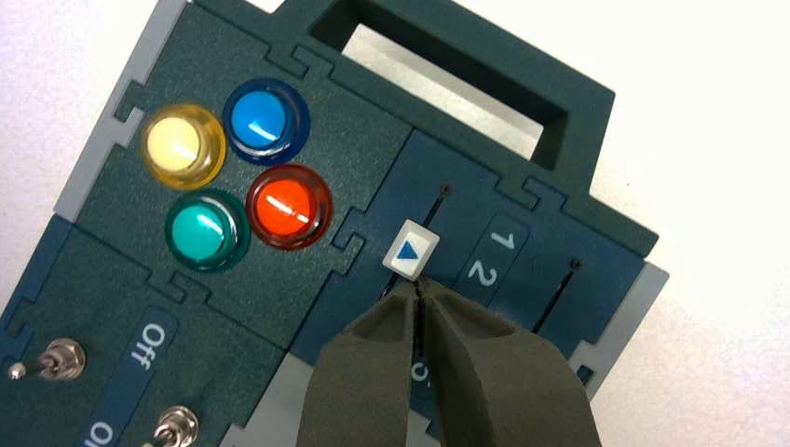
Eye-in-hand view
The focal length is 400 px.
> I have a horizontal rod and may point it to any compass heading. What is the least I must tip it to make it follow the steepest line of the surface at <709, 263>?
roughly 0°
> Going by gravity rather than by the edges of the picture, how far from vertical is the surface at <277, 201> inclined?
roughly 88°
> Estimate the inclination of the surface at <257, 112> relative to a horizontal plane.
roughly 1°
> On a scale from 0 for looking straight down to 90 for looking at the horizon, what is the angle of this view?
roughly 4°
